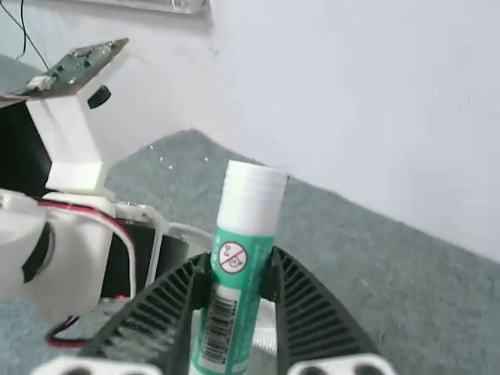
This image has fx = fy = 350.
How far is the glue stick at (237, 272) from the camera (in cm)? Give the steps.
Real size ≈ 1.8 cm
Edge pixels: (211, 267), (261, 277)
Size in pixels = √((261 - 211)² + (277 - 267)²) = 51 px
Depth = focal length · real size / size in pixels = 350 · 1.8 / 51 = 12.4 cm
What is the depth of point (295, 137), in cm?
58.2
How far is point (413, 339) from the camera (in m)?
0.401
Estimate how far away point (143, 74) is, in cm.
79.6
